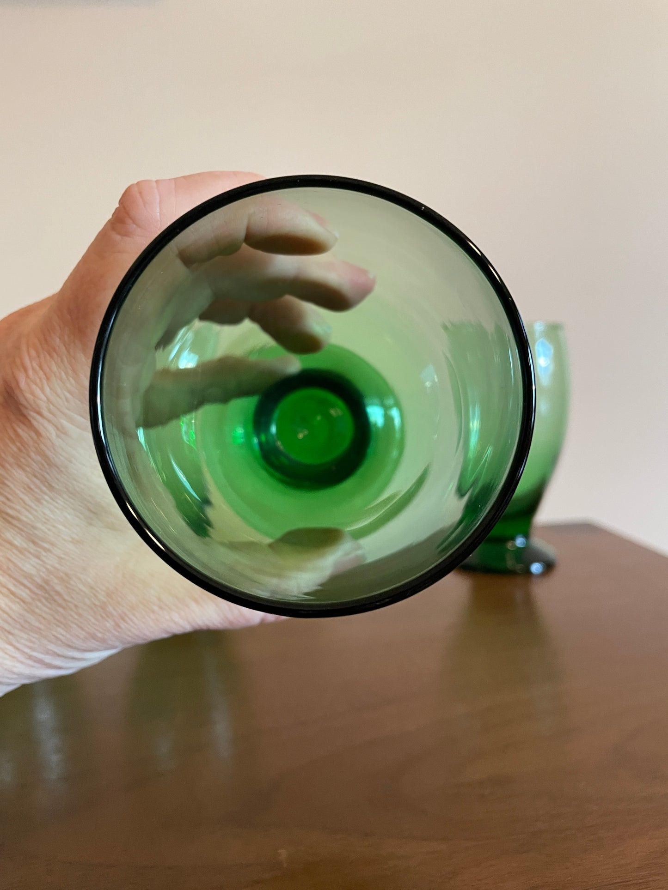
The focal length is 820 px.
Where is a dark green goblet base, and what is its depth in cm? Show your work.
Position in the image: (512, 557)
Edge pixels: (461, 563), (556, 554)
Apparent size = sqrt((556 - 461)^2 + (563 - 554)^2) = 95 px
Actual size: about 3.4 cm
Depth = focal length * actual size / apparent size = 820 * 3.4 / 95 = 29.3 cm
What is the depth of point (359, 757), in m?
0.171
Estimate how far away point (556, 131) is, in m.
0.373
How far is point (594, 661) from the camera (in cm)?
21.4
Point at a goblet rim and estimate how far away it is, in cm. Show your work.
Position in the image: (285, 604)
Edge pixels: (221, 597), (406, 195)
Apparent size = sqrt((406 - 221)^2 + (597 - 195)^2) = 443 px
Actual size: about 7.5 cm
Depth = focal length * actual size / apparent size = 820 * 7.5 / 443 = 13.9 cm
